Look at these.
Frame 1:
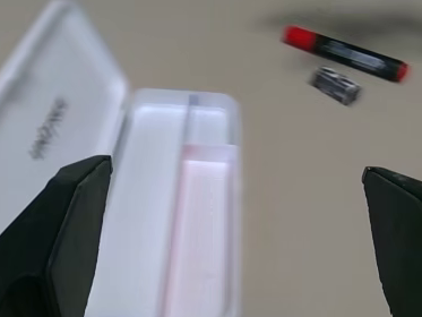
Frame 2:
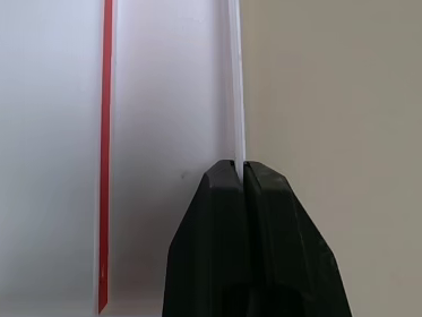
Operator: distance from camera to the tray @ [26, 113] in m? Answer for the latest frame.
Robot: 0.130
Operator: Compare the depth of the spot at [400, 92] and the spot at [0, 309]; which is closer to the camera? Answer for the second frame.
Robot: spot at [0, 309]
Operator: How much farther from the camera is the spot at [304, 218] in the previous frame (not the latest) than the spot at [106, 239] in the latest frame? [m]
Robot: 0.165
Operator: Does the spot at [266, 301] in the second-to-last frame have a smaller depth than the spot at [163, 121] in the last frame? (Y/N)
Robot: N
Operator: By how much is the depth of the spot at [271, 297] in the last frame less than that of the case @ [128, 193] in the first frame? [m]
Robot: 0.220
